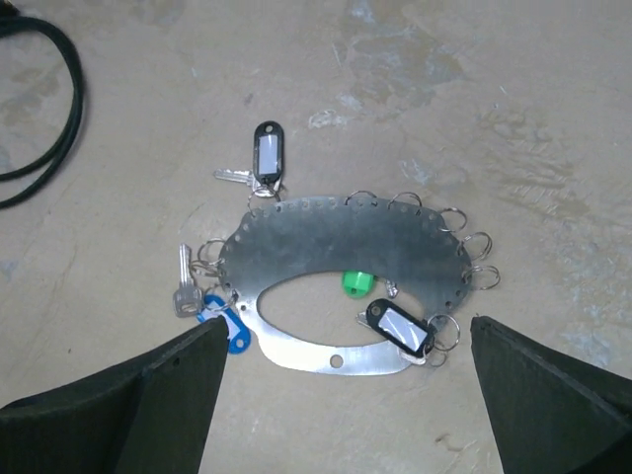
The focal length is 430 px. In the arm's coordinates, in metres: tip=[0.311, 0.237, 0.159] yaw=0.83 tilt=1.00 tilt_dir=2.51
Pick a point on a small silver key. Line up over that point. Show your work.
Small silver key: pixel (189, 303)
Where the gripper would land: (387, 318)
Error right in the picture ≈ -0.143 m
Error up in the picture ≈ 0.011 m
Picture right, in the arm's axes = (cos(yaw), sin(yaw)) = (cos(0.83), sin(0.83)) = (0.675, 0.738)
Picture up, in the arm's axes = (-sin(yaw), cos(yaw)) = (-0.738, 0.675)
Move = error right × picture right + error up × picture up = -0.143 × (0.675, 0.738) + 0.011 × (-0.738, 0.675) = (-0.105, -0.098) m
Goal = tip + move = (0.311, 0.237) + (-0.105, -0.098) = (0.206, 0.139) m
Length of the move = √((-0.105)² + (-0.098)²) = 0.144 m
Already lined up (within 0.02 m)? 0.144 ≥ 0.02, so no
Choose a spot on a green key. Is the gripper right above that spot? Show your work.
Green key: pixel (357, 280)
Where the gripper would land: (387, 318)
Error right in the picture ≈ -0.019 m
Error up in the picture ≈ 0.026 m
Picture right, in the arm's axes = (cos(yaw), sin(yaw)) = (cos(0.83), sin(0.83)) = (0.675, 0.738)
Picture up, in the arm's axes = (-sin(yaw), cos(yaw)) = (-0.738, 0.675)
Move = error right × picture right + error up × picture up = -0.019 × (0.675, 0.738) + 0.026 × (-0.738, 0.675) = (-0.032, 0.004) m
Goal = tip + move = (0.311, 0.237) + (-0.032, 0.004) = (0.279, 0.241) m
Length of the move = √((-0.032)² + 0.004²) = 0.032 m
Lined up (within 0.02 m)? 0.032 ≥ 0.02, so no
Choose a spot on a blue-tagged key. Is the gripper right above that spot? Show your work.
Blue-tagged key: pixel (238, 331)
Where the gripper would land: (387, 318)
Error right in the picture ≈ -0.104 m
Error up in the picture ≈ -0.008 m
Picture right, in the arm's axes = (cos(yaw), sin(yaw)) = (cos(0.83), sin(0.83)) = (0.675, 0.738)
Picture up, in the arm's axes = (-sin(yaw), cos(yaw)) = (-0.738, 0.675)
Move = error right × picture right + error up × picture up = -0.104 × (0.675, 0.738) + (-0.008) × (-0.738, 0.675) = (-0.064, -0.082) m
Goal = tip + move = (0.311, 0.237) + (-0.064, -0.082) = (0.247, 0.155) m
Length of the move = √((-0.064)² + (-0.082)²) = 0.104 m
Lined up (within 0.02 m)? 0.104 ≥ 0.02, so no
